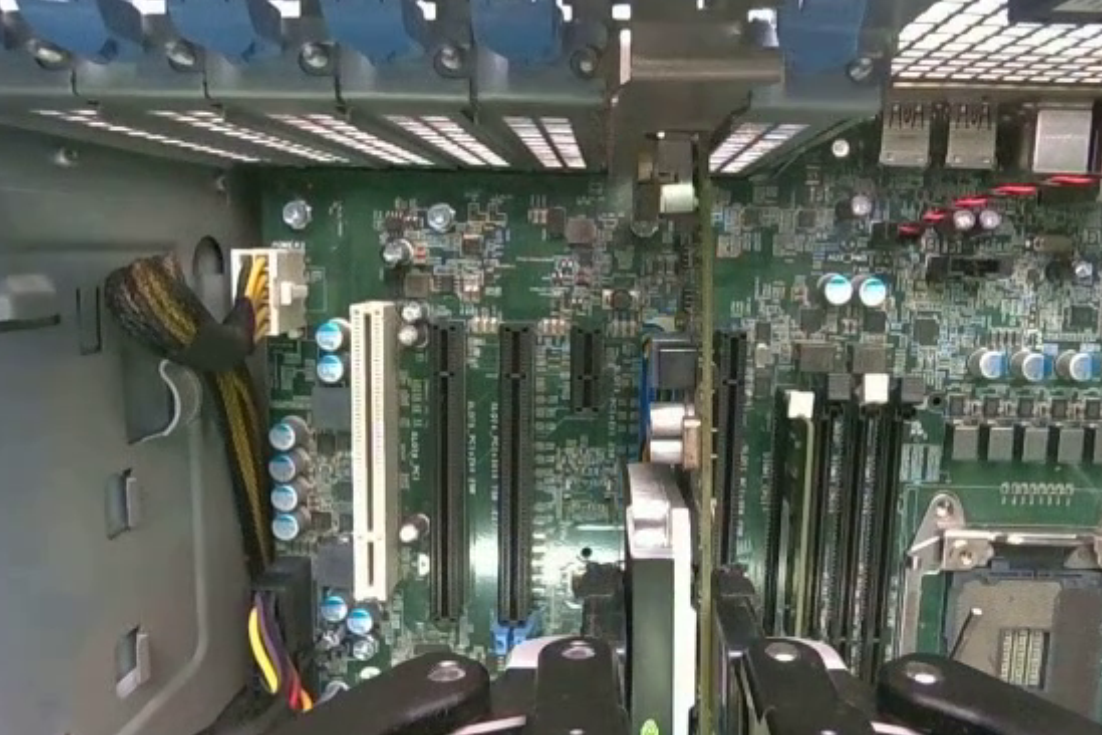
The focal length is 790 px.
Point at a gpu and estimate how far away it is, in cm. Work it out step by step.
Position in the image: (661, 549)
Opposite edges: (627, 633), (695, 633)
Span in the image = 695 − 627 = 68 px
True span ≈ 1.2 cm
Distance = focal length × true span / span in the image = 790 × 1.2 / 68 = 13.9 cm
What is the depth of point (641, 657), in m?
0.133
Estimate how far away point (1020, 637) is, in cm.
24.1
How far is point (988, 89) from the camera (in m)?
0.188
